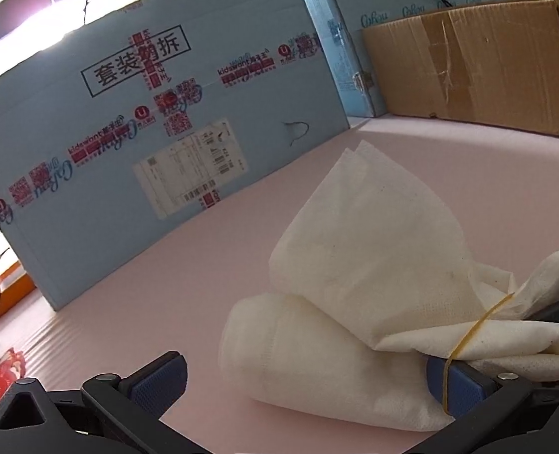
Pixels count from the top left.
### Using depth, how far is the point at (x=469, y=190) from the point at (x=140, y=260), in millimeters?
about 346 millimeters

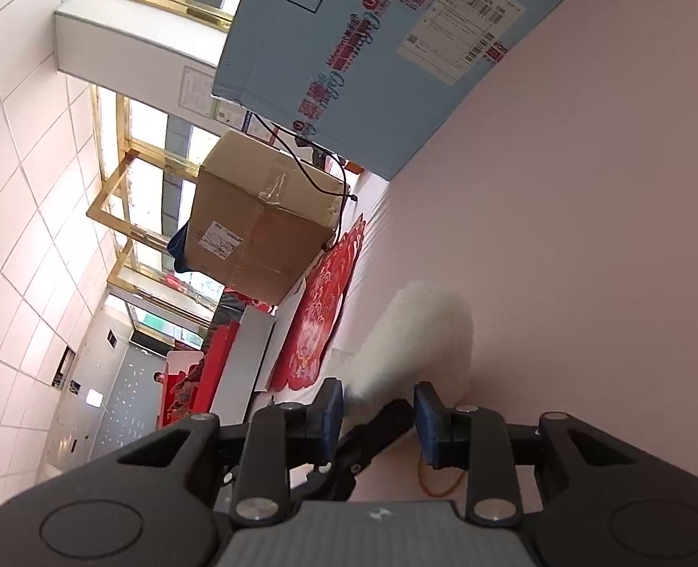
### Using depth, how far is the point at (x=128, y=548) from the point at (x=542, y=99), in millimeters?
about 323 millimeters

